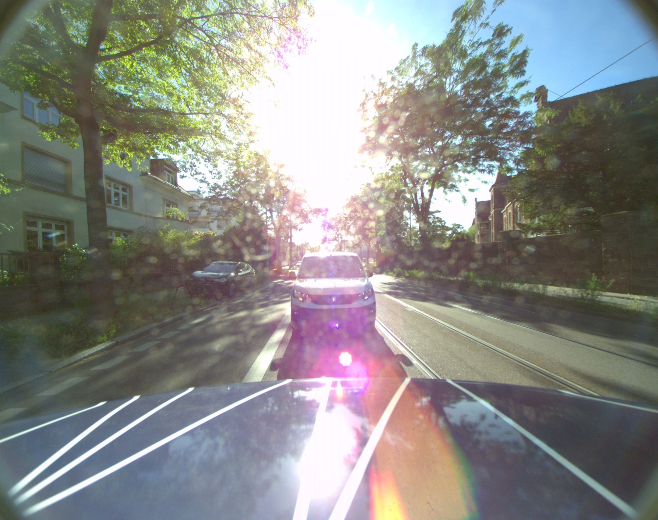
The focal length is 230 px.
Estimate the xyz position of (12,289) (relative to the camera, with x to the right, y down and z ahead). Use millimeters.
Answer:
(-8621, 740, 6259)

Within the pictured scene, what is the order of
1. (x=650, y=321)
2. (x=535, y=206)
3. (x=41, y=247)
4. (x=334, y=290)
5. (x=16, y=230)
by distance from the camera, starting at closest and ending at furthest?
(x=334, y=290) → (x=650, y=321) → (x=16, y=230) → (x=41, y=247) → (x=535, y=206)

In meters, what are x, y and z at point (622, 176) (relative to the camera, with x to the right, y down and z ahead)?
(12.68, -3.73, 10.02)

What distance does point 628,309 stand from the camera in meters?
5.82

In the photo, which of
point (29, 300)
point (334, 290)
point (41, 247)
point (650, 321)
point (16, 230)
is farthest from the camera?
point (41, 247)

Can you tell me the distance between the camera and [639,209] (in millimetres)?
10904

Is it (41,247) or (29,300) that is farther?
(41,247)

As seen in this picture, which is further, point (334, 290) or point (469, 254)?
point (469, 254)

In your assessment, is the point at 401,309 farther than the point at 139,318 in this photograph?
Yes

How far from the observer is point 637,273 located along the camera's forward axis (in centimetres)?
754

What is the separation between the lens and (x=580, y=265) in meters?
9.20

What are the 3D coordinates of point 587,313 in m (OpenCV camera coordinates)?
(6.76, 1.35, 6.07)

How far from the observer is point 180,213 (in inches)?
789

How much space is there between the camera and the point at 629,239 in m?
7.69

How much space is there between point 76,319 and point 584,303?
554 inches

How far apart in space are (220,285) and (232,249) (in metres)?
18.5

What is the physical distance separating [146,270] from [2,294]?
5.93 m

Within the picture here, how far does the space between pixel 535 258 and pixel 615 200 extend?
23.8ft

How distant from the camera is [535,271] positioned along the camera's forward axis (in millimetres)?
11134

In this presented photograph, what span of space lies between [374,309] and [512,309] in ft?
19.6

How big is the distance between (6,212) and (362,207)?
23.6m

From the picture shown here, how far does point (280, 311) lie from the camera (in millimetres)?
7925

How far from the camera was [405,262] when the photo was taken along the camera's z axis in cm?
2817
